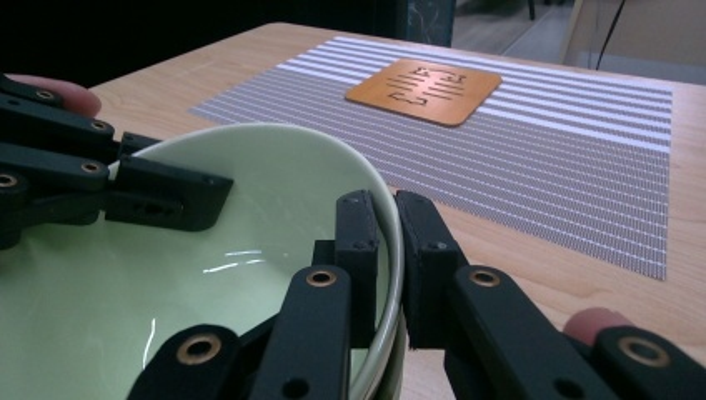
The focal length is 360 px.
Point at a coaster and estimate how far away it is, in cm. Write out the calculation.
Position in the image: (425, 90)
Endpoints: (365, 81), (484, 101)
Size in the image = sqrt((484 - 365)^2 + (101 - 81)^2) = 121 px
True size ≈ 13.8 cm
Depth = focal length * true size / size in the image = 360 * 13.8 / 121 = 41.1 cm
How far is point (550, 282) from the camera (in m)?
0.21
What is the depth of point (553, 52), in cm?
221.5
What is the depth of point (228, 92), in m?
0.44
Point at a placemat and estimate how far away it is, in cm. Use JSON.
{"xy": [540, 157], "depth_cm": 30.1}
